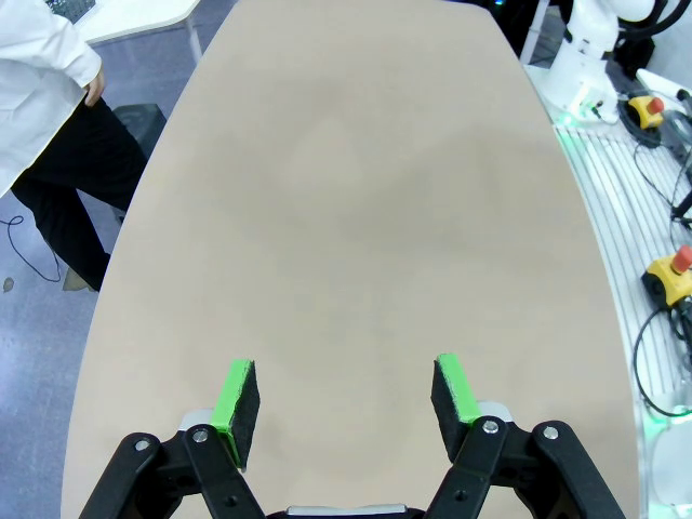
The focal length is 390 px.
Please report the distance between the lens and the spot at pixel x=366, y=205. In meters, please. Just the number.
0.448
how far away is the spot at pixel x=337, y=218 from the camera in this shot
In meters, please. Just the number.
0.438
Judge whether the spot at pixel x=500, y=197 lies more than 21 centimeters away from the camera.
Yes.
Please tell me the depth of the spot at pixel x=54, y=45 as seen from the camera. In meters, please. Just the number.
0.509
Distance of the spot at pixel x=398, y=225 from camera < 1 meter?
Yes.
